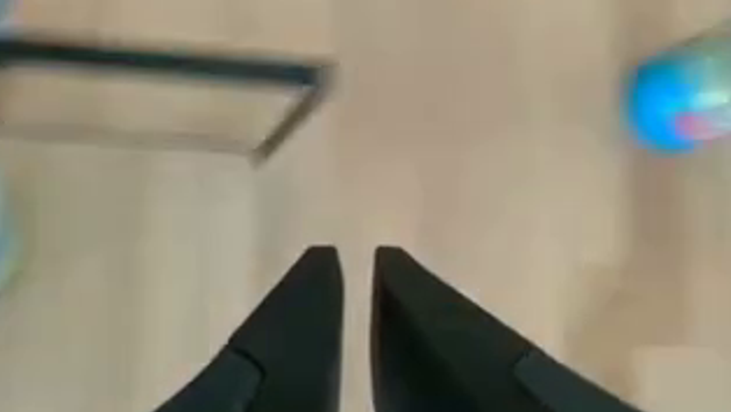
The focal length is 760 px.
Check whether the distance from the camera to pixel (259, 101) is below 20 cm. Nope
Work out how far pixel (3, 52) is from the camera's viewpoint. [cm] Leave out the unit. 24.8
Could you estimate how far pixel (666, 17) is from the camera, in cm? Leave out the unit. 53.0
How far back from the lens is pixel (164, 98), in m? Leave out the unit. 0.422
